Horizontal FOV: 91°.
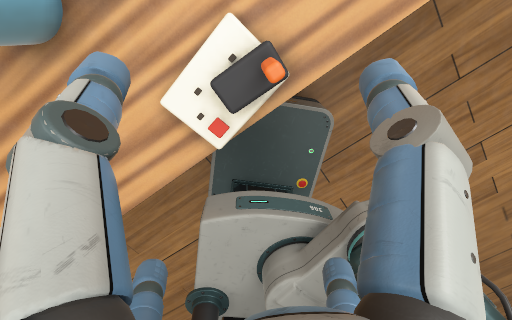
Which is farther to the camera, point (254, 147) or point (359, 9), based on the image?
point (254, 147)

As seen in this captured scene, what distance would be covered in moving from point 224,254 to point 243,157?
1.929 feet

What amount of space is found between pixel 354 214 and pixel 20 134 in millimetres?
571

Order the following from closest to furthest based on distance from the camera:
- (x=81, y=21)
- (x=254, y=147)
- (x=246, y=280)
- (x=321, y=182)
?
(x=81, y=21)
(x=246, y=280)
(x=254, y=147)
(x=321, y=182)

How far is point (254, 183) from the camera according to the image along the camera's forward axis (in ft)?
3.525

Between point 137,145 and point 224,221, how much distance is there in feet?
0.684

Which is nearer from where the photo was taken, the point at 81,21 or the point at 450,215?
the point at 450,215

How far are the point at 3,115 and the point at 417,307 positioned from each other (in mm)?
600

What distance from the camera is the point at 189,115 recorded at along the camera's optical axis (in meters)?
0.424

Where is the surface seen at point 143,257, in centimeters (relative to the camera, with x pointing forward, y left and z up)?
(157.6, 70.0, -60.6)

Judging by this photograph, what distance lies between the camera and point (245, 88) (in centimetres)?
38.3

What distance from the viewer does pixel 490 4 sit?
1045mm

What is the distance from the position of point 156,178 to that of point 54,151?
453 millimetres

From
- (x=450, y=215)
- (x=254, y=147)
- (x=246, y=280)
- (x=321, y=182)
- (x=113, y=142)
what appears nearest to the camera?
(x=450, y=215)

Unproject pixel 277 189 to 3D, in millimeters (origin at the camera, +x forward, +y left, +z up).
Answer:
(1075, -91, -125)

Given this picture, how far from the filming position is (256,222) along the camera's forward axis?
440mm

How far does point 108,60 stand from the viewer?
11.1 centimetres

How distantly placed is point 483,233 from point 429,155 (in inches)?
83.59

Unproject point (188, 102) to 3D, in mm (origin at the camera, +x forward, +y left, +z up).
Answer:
(414, 110, 94)

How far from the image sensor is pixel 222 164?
1.038 metres

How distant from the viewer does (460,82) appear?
1.180 meters

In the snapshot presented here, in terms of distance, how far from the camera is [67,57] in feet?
1.283
